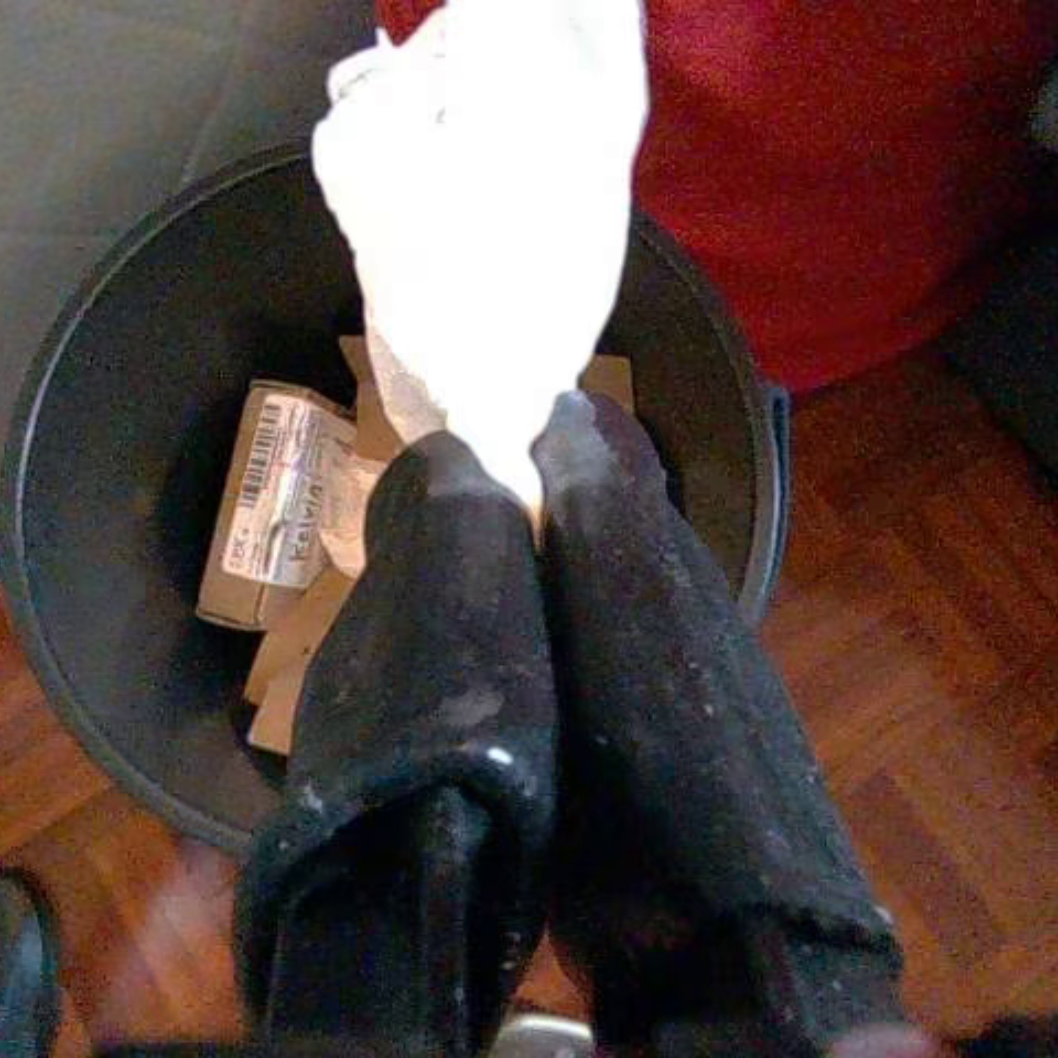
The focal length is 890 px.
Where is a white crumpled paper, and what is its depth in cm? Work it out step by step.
Position in the image: (481, 210)
Edge pixels: (337, 220), (622, 263)
Apparent span = sqrt((622 - 337)^2 + (263 - 220)^2) = 288 px
True span ≈ 3.1 cm
Distance = focal length * true span / apparent span = 890 * 3.1 / 288 = 9.6 cm
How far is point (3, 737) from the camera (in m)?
0.593
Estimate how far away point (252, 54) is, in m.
0.384
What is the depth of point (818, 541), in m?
0.601
